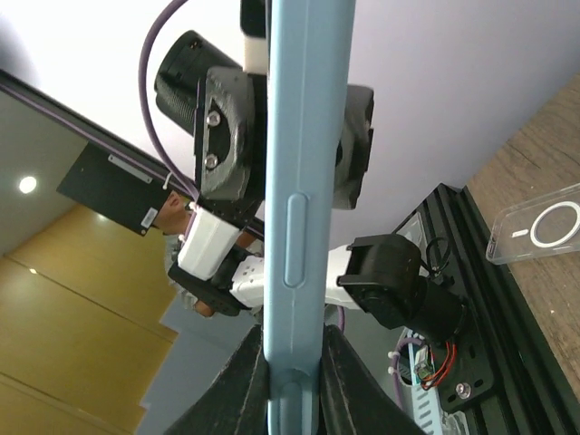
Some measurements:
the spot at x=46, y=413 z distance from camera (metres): 2.75
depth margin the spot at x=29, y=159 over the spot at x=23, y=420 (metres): 0.51
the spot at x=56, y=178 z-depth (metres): 3.50
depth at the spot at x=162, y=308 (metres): 3.48
